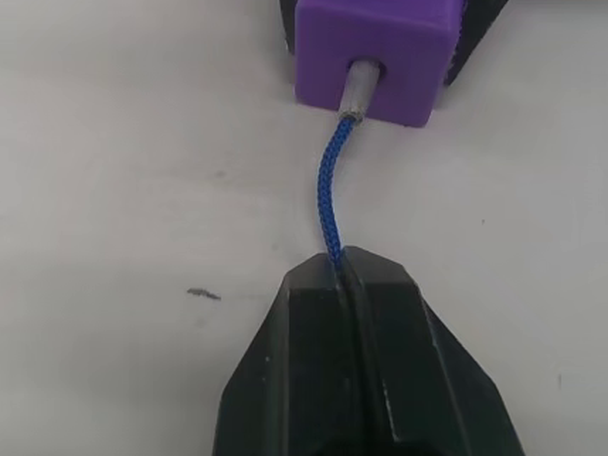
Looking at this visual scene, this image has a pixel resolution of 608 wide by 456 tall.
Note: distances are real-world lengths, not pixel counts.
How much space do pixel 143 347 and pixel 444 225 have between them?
0.057 metres

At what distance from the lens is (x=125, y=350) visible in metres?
0.092

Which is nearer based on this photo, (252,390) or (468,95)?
(252,390)

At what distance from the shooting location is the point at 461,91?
115 mm

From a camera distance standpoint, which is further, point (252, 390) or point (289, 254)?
point (289, 254)

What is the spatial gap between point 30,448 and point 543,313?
0.283 feet

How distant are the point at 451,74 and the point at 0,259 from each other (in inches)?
3.64

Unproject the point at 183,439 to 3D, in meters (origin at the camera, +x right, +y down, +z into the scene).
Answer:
(-0.018, 0.032, 0.084)

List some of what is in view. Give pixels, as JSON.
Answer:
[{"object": "lace", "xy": [329, 198]}]

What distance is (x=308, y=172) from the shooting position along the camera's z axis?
0.107 metres

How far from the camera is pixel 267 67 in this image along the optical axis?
0.120 m

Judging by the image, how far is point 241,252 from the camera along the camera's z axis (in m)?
0.099

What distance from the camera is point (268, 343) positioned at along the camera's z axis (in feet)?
0.251

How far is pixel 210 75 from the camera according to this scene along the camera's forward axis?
0.392 feet

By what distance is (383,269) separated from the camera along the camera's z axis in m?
0.086

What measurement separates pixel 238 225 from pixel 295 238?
1.1 centimetres

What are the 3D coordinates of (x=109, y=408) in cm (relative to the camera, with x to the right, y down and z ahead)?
(-3.1, 2.9, 8.8)
